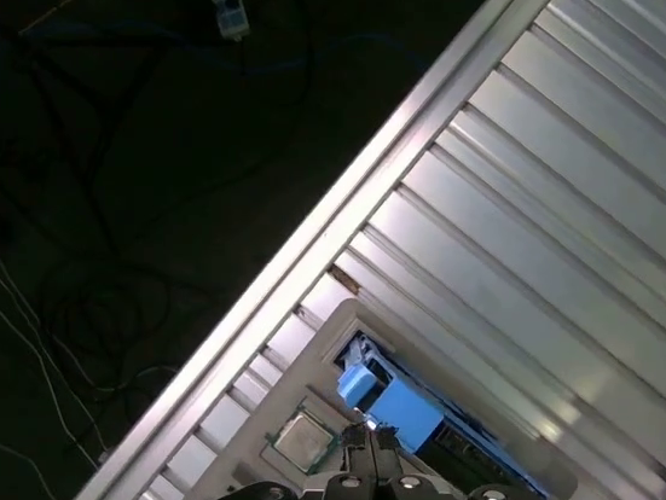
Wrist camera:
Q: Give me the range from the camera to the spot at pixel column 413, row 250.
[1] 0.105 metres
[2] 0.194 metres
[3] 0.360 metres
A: 3
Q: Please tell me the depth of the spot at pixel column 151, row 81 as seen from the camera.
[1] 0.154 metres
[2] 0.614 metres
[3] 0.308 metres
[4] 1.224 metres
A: 4
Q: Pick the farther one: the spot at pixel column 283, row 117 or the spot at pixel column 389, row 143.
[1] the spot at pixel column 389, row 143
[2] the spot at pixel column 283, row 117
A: 2
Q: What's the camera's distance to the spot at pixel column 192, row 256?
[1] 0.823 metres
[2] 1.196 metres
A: 2
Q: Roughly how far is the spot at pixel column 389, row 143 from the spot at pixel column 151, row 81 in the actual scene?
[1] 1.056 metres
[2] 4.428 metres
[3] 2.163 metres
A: 1
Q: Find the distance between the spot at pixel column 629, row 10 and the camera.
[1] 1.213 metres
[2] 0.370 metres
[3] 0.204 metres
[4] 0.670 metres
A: 2
